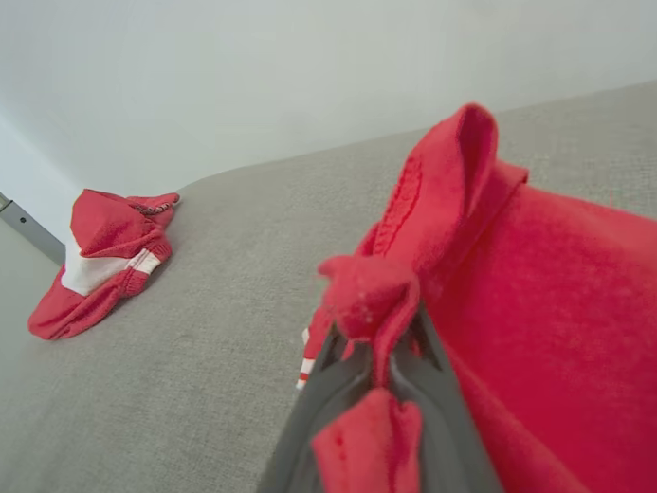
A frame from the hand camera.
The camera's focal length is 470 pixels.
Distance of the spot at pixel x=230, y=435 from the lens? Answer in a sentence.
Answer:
Seen from the camera, the spot at pixel x=230, y=435 lies at a depth of 0.248 m.
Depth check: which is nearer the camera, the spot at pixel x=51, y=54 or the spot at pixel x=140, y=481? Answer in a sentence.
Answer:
Of the spot at pixel x=51, y=54 and the spot at pixel x=140, y=481, the lower depth value goes to the spot at pixel x=140, y=481.
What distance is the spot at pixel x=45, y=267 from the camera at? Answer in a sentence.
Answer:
The camera is separated from the spot at pixel x=45, y=267 by 1.210 m.
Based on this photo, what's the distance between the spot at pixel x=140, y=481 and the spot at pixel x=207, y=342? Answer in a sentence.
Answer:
A straight line from the spot at pixel x=140, y=481 to the spot at pixel x=207, y=342 would be 0.090 m long.
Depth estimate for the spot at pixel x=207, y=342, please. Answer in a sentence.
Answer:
The estimated depth of the spot at pixel x=207, y=342 from the camera is 0.318 m.
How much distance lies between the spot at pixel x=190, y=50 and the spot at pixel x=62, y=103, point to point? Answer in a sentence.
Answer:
Measured point to point, the spot at pixel x=190, y=50 and the spot at pixel x=62, y=103 are 0.398 m apart.
